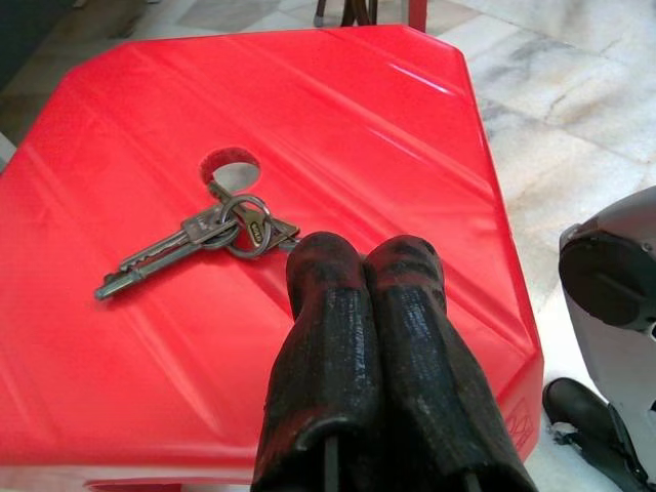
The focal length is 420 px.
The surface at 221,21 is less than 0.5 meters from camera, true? No
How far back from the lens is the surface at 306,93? About 23.8 centimeters
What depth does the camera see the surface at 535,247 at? About 67.8 centimeters
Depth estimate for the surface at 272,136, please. About 21.9 centimeters
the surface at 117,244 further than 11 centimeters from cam Yes
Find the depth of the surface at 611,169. About 76.3 centimeters
